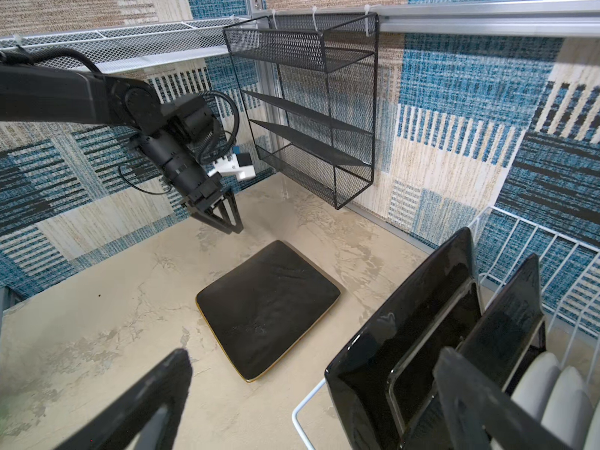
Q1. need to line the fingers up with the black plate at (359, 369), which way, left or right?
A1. right

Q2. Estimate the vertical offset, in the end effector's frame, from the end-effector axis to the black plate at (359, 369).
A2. down by 9 cm

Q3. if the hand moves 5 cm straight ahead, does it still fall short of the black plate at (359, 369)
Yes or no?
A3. yes

